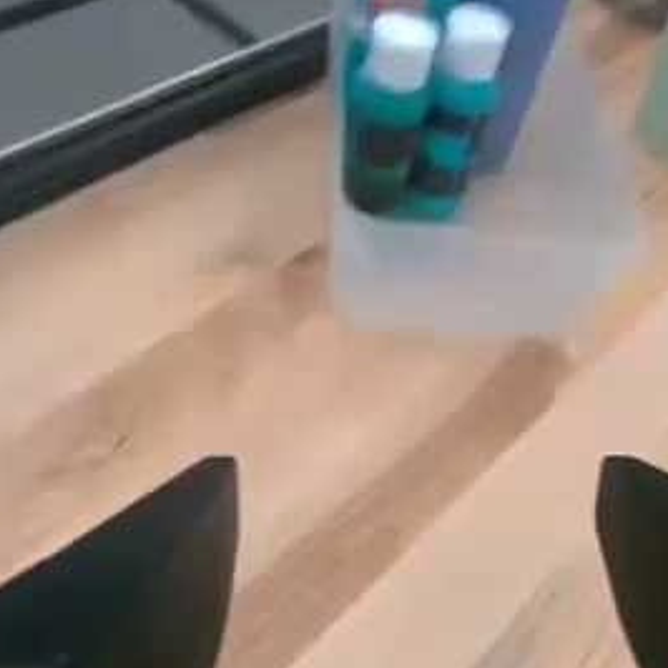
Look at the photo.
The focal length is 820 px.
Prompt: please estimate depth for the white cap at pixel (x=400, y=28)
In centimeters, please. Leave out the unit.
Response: 33.0

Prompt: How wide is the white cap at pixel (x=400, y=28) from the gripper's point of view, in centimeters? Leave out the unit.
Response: 2.4

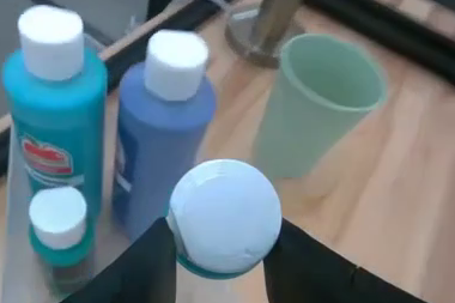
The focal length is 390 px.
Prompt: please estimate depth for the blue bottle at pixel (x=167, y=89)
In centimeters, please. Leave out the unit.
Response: 18.7

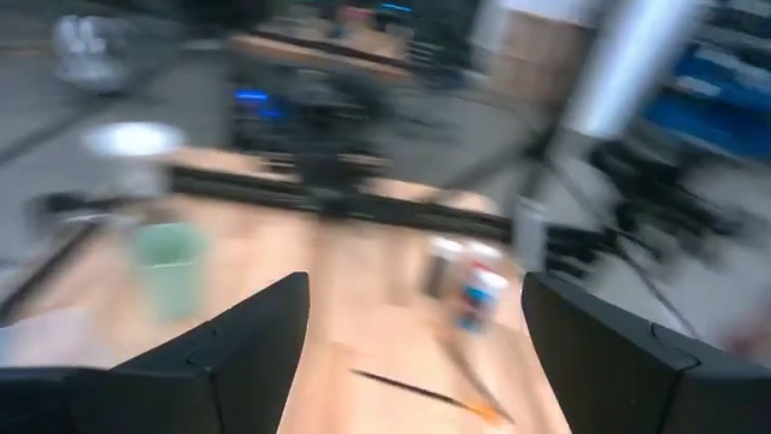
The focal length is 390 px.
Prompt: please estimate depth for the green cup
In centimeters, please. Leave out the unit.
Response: 49.7

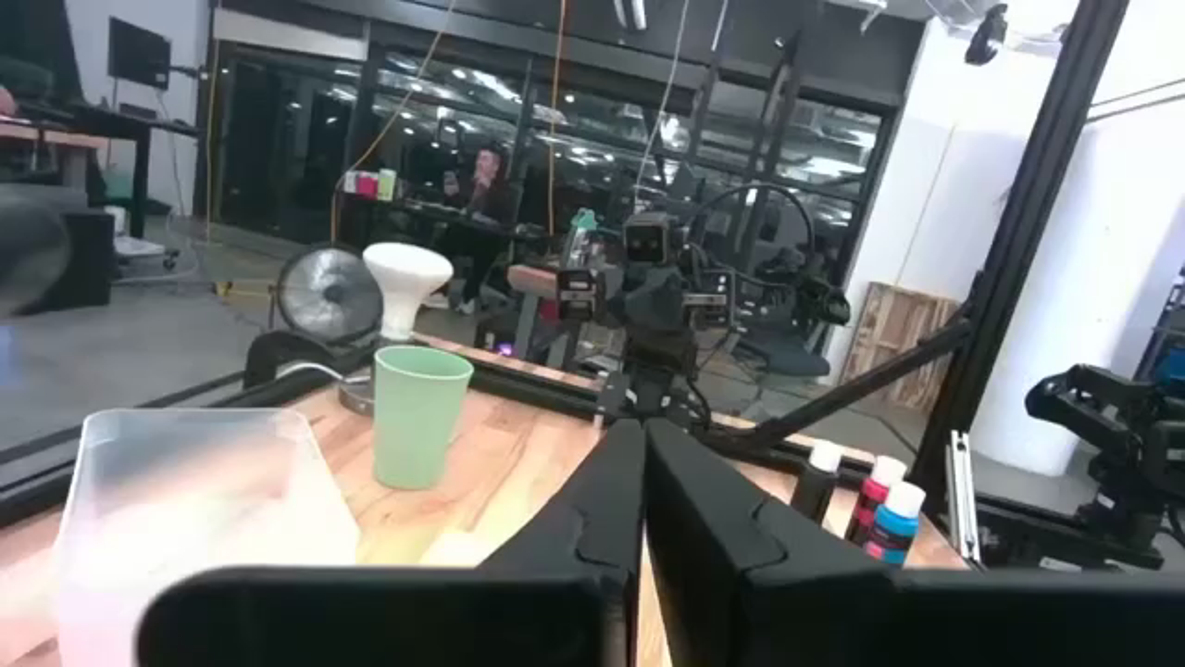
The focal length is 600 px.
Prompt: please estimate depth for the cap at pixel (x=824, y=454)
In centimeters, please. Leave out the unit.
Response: 57.8

